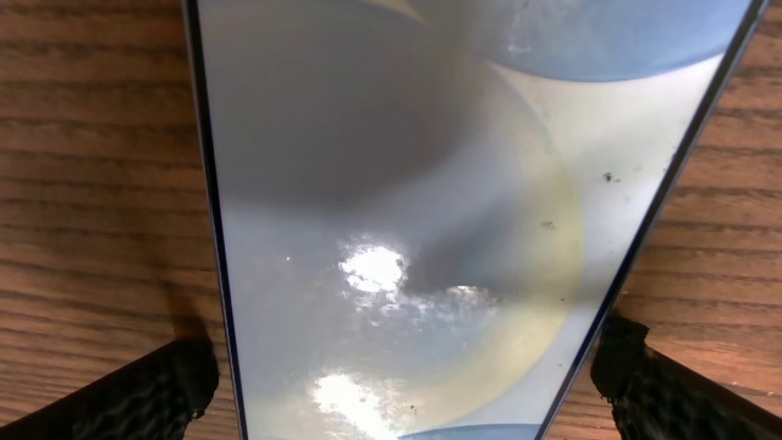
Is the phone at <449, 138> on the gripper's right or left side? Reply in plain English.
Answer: To line up with the phone at <449, 138>, the gripper must shift right.
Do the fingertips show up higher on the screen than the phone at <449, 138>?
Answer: No.
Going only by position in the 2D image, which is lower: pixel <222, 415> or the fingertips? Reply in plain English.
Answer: Pixel <222, 415> is lower in the 2D image.
